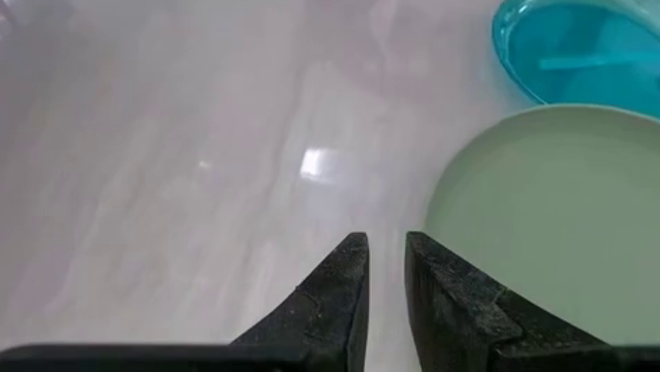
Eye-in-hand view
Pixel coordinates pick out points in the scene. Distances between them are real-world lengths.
(1) Calculate the distance from the point at (151, 56) to the point at (649, 110). Reply in plain English.
Solution: Close to 346 millimetres.
(2) The point at (400, 110) and the point at (242, 315): distance? Reply in plain English.
Solution: Around 161 millimetres.
(3) nearer the camera? the point at (242, 315) or the point at (248, 127)
Reply in plain English.
Solution: Closer: the point at (242, 315)
(4) If I'm looking through this camera, how far away is the point at (75, 305)? Reply in plain English.
Solution: 233 millimetres.
(5) Which object lies further away from the lens, the point at (482, 9) or the point at (400, 110)? Reply in plain English.
Solution: Looks like the point at (482, 9).
(6) How far is the point at (151, 56) from me, looking through this camera? Reply in plain English.
Solution: I'd say 322 millimetres.
(7) Range to the point at (649, 110)? Reply in plain English.
Solution: The point at (649, 110) sits about 293 millimetres away.
